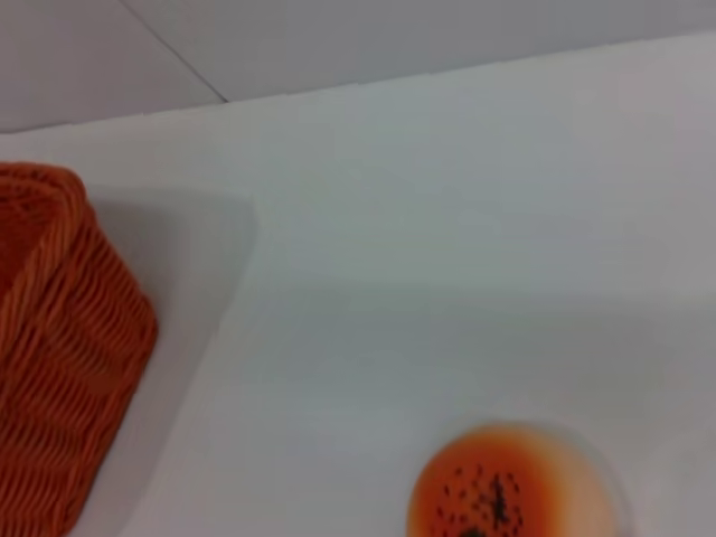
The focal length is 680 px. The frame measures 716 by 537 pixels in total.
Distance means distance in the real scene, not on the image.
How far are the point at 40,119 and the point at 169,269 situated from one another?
214 mm

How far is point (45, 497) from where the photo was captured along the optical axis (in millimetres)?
334

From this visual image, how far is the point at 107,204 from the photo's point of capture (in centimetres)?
49.1

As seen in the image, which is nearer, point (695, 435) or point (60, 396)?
point (695, 435)

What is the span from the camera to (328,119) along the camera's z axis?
1.382 feet

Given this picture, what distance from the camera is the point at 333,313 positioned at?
0.36 m

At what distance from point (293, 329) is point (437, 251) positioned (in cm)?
8.9

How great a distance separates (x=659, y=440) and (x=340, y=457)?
139mm

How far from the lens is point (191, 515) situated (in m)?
0.34

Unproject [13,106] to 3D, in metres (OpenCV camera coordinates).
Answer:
(-0.275, -0.128, 0.534)

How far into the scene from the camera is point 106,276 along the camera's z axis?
1.129ft

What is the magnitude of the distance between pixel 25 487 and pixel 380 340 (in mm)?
181

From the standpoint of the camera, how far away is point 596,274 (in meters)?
0.31

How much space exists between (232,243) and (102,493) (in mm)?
158

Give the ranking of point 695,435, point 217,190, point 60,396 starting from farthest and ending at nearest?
point 217,190 → point 60,396 → point 695,435

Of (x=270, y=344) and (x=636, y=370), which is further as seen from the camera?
(x=270, y=344)

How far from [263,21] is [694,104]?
0.23 m

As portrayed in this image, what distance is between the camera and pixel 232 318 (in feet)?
1.27

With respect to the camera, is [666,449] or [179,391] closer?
[666,449]

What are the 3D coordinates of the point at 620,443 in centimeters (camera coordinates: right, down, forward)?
(10.1, 6.9, 27.2)

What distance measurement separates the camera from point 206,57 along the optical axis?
0.42 metres

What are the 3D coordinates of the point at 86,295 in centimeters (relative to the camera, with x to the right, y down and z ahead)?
(-13.6, 1.3, 33.3)

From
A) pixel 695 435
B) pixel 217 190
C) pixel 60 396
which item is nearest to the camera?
pixel 695 435
